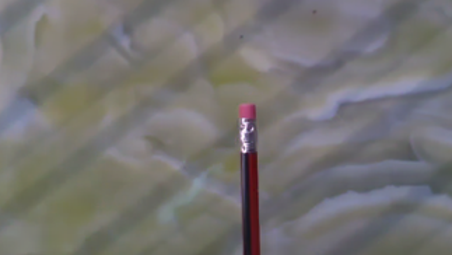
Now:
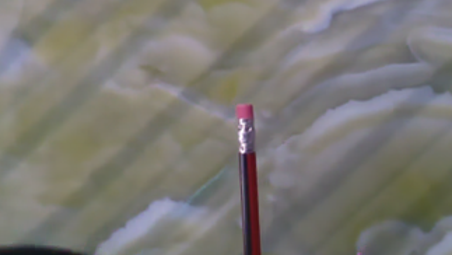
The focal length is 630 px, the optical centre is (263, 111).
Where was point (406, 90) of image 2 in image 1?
[404, 187]
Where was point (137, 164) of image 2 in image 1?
[132, 233]
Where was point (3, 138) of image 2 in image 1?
[0, 194]
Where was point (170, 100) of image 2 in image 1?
[170, 172]
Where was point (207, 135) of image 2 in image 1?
[204, 210]
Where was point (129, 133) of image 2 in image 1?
[127, 202]
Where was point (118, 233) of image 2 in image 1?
out of view
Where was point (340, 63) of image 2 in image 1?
[342, 154]
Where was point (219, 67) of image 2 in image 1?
[222, 145]
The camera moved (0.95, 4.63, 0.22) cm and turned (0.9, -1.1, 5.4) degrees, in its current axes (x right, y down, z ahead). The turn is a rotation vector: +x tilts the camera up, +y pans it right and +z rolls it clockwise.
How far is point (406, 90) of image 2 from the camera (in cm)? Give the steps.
In image 1: (404, 187)
Lens distortion: small
Without the rotation = (404, 187) rotated by (-0.9, 1.1, -5.4) degrees = (424, 183)
Disparity in y = 183 - 90 = 93 px
Pixels from centre = 183 - 111 = 72 px
Depth = (focal length × move down - pixels from centre × move ahead) / disparity = (630 × 4.63 - 72 × 0.22) / 93 = (2916.9 - 15.84) / 93 = 2901.06 / 93 = 31.2 cm
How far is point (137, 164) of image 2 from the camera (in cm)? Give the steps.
In image 1: (132, 233)
Lens distortion: small
Without the rotation = (132, 233) rotated by (-0.9, 1.1, -5.4) degrees = (157, 254)
Disparity in y = 254 - 164 = 90 px
Pixels from centre = 254 - 111 = 143 px
Depth = (focal length × move down - pixels from centre × move ahead) / disparity = (630 × 4.63 - 143 × 0.22) / 90 = (2916.9 - 31.46) / 90 = 2885.44 / 90 = 32.1 cm
